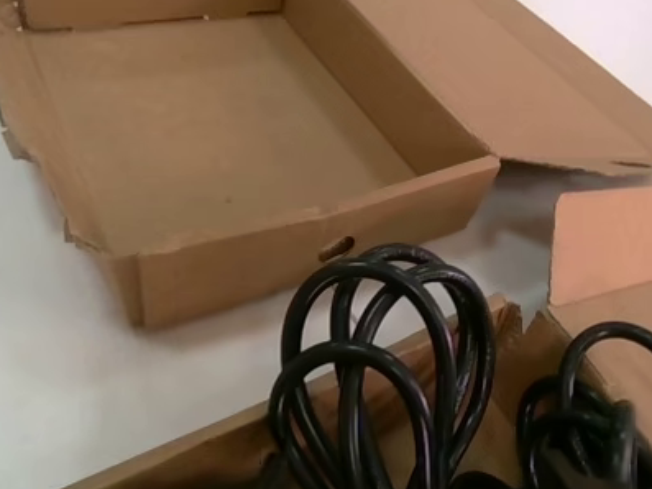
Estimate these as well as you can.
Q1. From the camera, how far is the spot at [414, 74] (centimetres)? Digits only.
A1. 36.4

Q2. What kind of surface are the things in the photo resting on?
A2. They are resting on a plain, whitish surface.

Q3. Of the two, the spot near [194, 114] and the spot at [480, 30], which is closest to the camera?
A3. spot near [194, 114]

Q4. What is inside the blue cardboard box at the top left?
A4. The cardboard box at the top left is brown, not blue, and it looks empty.

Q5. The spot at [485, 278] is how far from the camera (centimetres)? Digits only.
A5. 33.1

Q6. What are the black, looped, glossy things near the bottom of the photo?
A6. Coiled black cables

